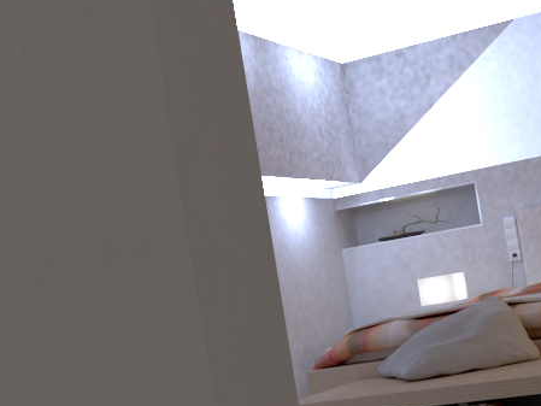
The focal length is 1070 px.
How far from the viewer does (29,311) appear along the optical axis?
1.43m

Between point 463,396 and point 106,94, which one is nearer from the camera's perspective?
point 106,94

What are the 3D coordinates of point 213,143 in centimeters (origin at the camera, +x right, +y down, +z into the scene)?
(-7, -8, 142)

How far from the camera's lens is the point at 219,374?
1320 millimetres

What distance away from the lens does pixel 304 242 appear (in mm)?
6887

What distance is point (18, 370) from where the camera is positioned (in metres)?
1.44

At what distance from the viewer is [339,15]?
6823 millimetres

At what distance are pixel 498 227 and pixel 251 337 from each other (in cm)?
566

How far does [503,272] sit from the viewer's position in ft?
22.4

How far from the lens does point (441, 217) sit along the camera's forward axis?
7353mm

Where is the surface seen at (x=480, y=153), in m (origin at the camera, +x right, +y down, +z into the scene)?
(1.37, -0.32, 6.92)

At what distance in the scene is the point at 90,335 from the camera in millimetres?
1383

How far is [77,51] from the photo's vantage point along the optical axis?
1.40 m

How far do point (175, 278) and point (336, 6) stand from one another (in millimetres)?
5479

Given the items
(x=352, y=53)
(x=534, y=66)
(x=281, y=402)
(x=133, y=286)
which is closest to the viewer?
(x=133, y=286)

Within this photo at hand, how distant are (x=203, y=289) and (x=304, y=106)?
17.9 feet

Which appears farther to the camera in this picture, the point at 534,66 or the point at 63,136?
the point at 534,66

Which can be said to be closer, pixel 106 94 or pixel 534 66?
pixel 106 94

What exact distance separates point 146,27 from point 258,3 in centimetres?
505

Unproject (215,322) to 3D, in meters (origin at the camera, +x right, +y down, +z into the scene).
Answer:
(-0.07, 0.15, 1.33)

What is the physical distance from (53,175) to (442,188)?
5805mm

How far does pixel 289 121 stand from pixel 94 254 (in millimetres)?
5180

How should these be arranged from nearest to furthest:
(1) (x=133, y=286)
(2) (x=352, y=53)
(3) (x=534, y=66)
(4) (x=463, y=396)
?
(1) (x=133, y=286) < (4) (x=463, y=396) < (3) (x=534, y=66) < (2) (x=352, y=53)
